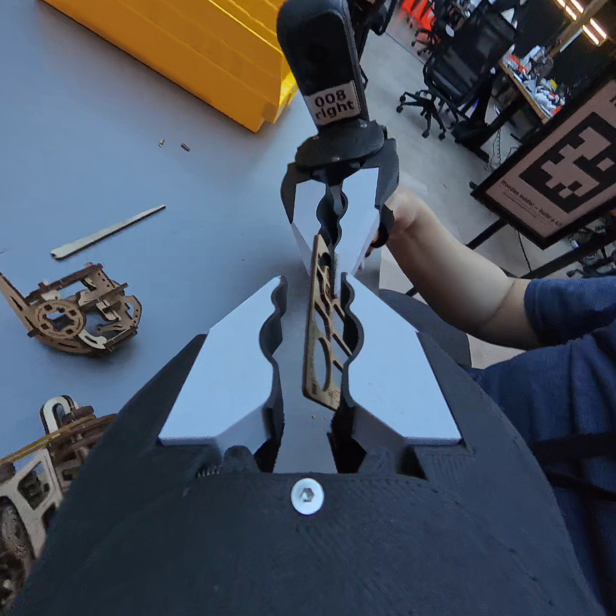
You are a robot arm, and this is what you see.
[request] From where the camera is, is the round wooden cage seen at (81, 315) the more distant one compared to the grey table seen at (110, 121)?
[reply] No.
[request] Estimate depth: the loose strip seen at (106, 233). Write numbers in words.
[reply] Two hundred twenty-six millimetres.
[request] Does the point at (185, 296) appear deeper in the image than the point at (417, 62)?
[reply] No.
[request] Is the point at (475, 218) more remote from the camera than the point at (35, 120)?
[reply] Yes.
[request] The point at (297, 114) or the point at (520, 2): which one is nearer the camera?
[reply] The point at (297, 114).
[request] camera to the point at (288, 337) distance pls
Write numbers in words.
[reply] Two hundred sixty-two millimetres.
